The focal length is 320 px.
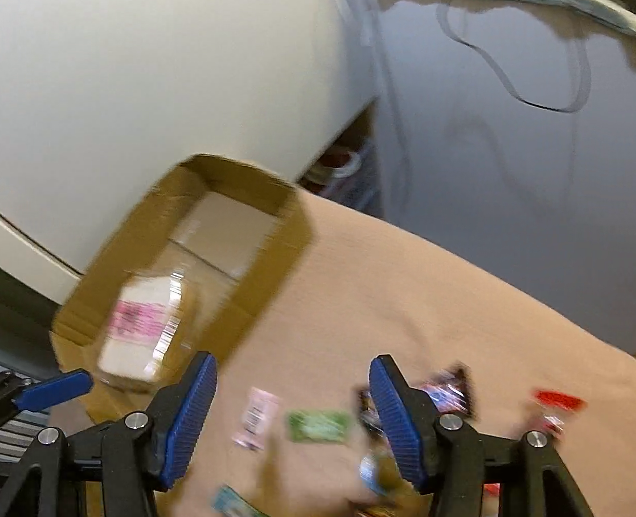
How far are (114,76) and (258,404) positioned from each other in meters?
0.329

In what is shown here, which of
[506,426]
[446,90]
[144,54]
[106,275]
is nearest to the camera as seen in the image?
[506,426]

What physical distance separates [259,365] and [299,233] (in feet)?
0.368

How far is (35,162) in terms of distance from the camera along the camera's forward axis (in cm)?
19.0

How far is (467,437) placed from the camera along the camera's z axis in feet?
0.213

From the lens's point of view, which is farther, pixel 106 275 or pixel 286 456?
pixel 106 275

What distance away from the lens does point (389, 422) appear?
0.089m

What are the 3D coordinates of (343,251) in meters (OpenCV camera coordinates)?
(0.023, -0.007, 0.278)

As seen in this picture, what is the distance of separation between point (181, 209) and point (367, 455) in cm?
30.9

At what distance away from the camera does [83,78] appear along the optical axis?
195 mm

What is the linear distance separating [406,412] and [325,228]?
229 mm

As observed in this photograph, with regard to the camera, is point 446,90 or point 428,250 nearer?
point 428,250

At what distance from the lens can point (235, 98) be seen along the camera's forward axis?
0.352 metres

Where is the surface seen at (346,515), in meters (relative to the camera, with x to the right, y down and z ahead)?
(0.025, 0.179, 0.167)

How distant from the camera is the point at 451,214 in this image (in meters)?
0.765

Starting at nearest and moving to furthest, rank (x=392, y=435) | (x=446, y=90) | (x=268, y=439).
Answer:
(x=392, y=435) < (x=268, y=439) < (x=446, y=90)

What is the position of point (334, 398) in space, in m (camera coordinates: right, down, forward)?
(0.014, 0.102, 0.216)

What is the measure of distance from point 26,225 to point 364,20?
1.947 feet

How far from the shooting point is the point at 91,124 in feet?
0.736

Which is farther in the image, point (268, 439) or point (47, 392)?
point (268, 439)

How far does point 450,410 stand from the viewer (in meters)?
0.174

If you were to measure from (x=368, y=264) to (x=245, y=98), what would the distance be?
10.67 inches

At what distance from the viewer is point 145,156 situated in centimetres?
29.2
